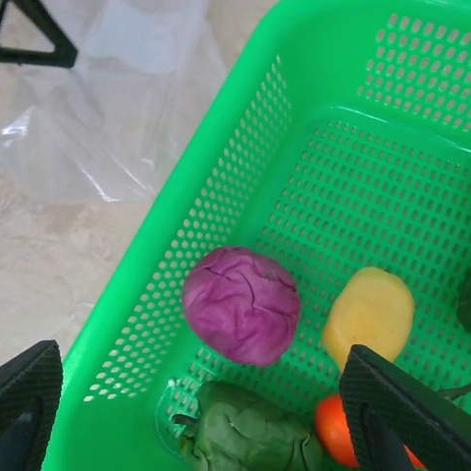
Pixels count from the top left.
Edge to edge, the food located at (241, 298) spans 7.4 cm.
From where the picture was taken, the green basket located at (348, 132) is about 30.7 cm away.
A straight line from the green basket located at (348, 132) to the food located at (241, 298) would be 17.3 cm long.
